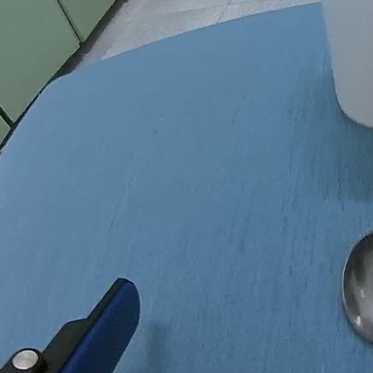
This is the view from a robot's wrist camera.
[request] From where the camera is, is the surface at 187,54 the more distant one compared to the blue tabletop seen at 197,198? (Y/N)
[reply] Y
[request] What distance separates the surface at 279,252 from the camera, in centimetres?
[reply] 13.2 centimetres.
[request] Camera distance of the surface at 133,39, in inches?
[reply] I'd estimate 57.0 inches.
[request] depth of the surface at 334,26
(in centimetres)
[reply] 11.2 centimetres from the camera.
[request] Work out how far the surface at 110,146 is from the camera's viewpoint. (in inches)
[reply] Its depth is about 8.2 inches.
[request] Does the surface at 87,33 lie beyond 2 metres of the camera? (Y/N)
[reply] N
